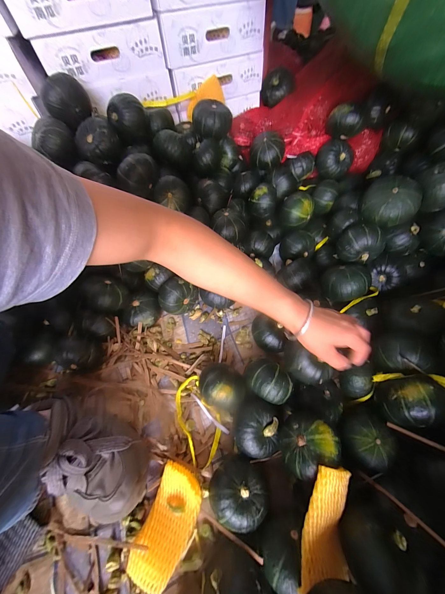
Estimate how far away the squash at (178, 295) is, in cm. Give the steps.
Edge pixels: (158, 295), (198, 295)
Actual size ≈ 9.3 cm
Apparent size = 198 - 158 = 40 px
Focal length ≈ 230 px
Distance from the camera = focal length * actual size / apparent size = 230 * 9.3 / 40 = 53.5 cm
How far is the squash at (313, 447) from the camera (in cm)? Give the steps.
Edge pixels: (308, 415), (308, 481)
Actual size ≈ 10.0 cm
Apparent size = 481 - 415 = 66 px
Distance from the camera = focal length * actual size / apparent size = 230 * 10.0 / 66 = 34.8 cm
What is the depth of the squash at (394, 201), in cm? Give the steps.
Edge pixels: (360, 202), (421, 201)
Actual size ≈ 12.9 cm
Apparent size = sqrt((421 - 360)^2 + (202 - 201)^2) = 61 px
Distance from the camera = focal length * actual size / apparent size = 230 * 12.9 / 61 = 48.6 cm
